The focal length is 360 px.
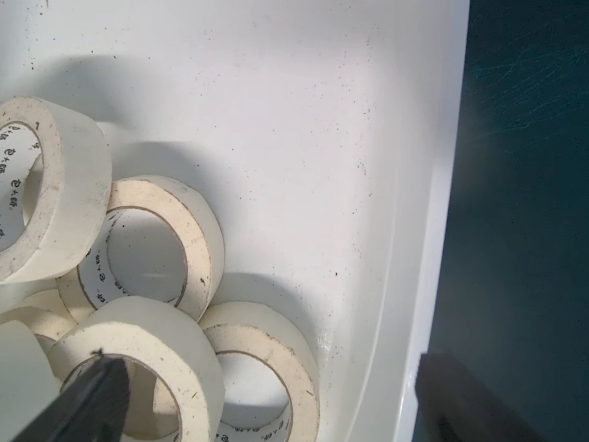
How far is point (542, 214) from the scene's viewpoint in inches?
10.82

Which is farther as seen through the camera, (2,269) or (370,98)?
(370,98)

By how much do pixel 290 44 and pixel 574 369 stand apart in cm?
30.5

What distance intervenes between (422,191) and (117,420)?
0.17 meters

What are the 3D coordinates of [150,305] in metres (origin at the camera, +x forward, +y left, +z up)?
(0.232, 0.096, -0.051)

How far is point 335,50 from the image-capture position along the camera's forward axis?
25.2 centimetres

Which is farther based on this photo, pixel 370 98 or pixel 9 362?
pixel 370 98

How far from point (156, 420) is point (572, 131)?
35.2 cm

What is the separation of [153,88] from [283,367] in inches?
8.30

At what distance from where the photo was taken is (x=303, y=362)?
0.832ft

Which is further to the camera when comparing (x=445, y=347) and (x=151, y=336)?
(x=445, y=347)

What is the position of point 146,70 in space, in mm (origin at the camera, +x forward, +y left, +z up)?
(254, 113, 108)

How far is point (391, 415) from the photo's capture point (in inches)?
8.26

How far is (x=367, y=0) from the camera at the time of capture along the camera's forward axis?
0.25m

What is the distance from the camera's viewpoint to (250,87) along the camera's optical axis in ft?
0.84

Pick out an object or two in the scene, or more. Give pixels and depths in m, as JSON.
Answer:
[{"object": "storage box", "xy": [197, 44], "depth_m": 0.251}]

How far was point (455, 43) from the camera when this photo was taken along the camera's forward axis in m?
0.18

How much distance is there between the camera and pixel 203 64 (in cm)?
25.3
